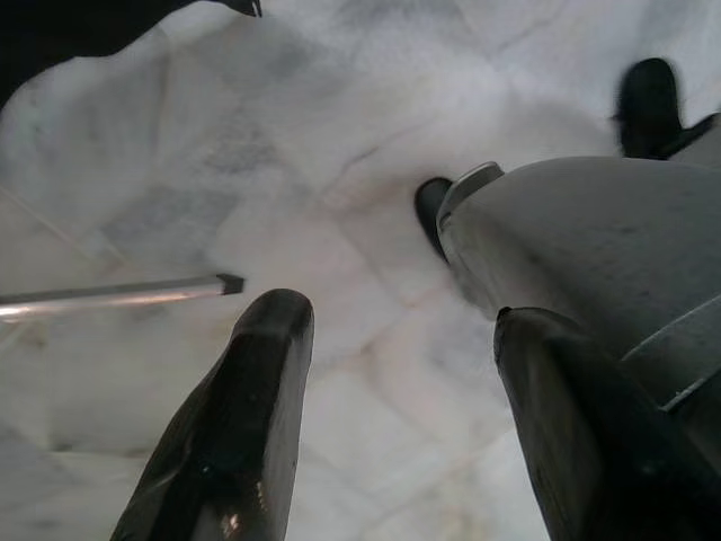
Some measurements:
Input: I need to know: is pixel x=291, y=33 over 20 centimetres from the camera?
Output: Yes
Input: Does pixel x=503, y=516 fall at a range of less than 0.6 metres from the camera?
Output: No
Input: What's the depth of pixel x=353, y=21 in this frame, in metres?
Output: Approx. 0.536 metres
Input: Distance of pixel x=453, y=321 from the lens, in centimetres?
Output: Approx. 63.4 centimetres
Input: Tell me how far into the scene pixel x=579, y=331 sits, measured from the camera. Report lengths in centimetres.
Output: Approx. 8.0 centimetres
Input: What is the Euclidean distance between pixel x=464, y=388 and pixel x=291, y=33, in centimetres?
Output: Approx. 52.0 centimetres
